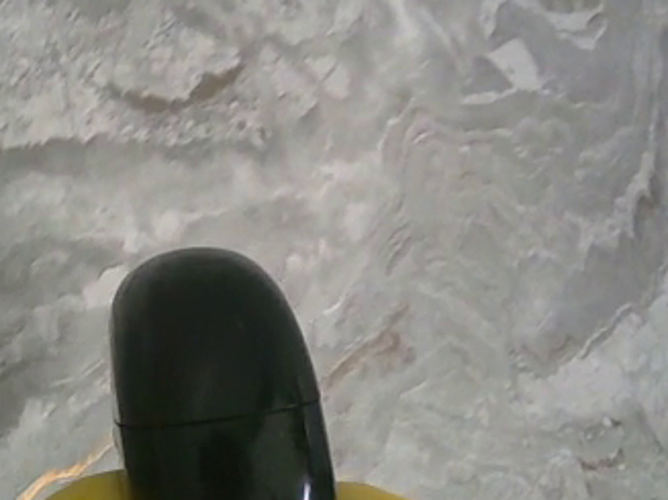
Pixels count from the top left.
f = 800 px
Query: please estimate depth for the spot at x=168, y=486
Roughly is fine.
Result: Approximately 7 cm.
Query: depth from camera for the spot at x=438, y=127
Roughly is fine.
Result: Approximately 25 cm.
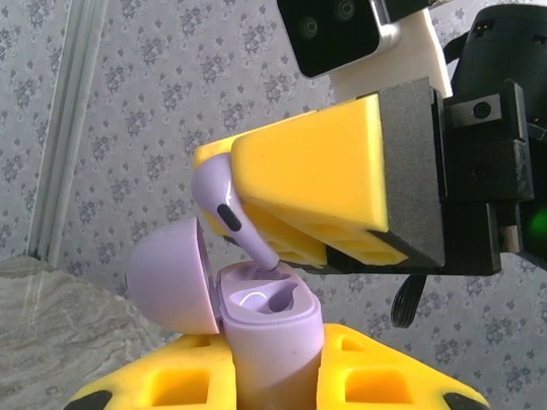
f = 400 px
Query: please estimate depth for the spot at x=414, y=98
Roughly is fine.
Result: Approximately 11 cm.
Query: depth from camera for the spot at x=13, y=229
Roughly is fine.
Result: Approximately 72 cm.
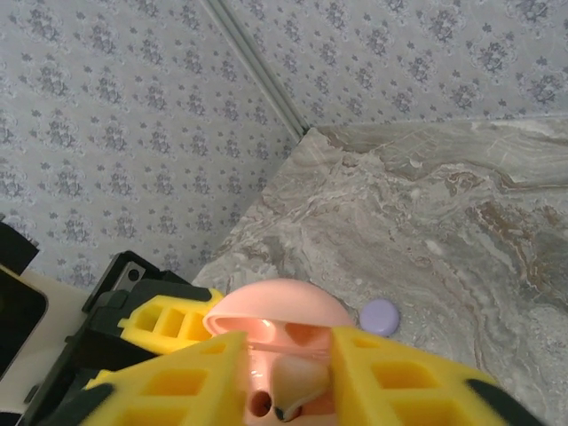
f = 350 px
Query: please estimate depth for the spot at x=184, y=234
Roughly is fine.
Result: Approximately 78 cm.
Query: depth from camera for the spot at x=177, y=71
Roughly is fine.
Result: Approximately 71 cm.
